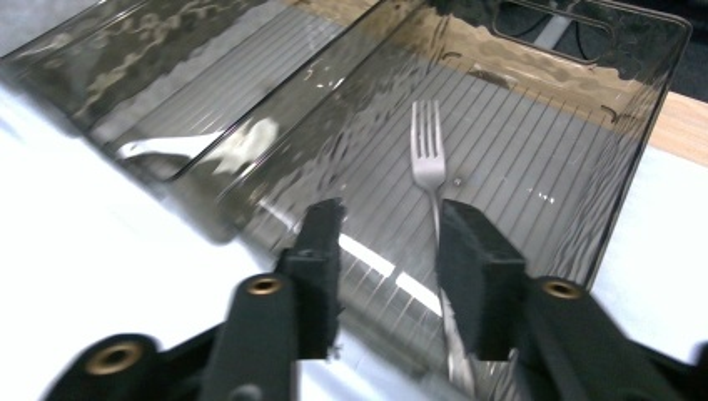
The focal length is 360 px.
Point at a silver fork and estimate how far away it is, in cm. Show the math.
Pixel: (428, 159)
Edge pixels: (413, 172), (445, 170)
Span in pixels = √((445 − 413)² + (172 − 170)²) = 32 px
Physical span ≈ 2.3 cm
Depth = focal length × physical span / span in pixels = 360 × 2.3 / 32 = 25.9 cm
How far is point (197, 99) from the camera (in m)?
0.32
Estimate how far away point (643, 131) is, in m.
0.18
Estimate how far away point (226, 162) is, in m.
0.20
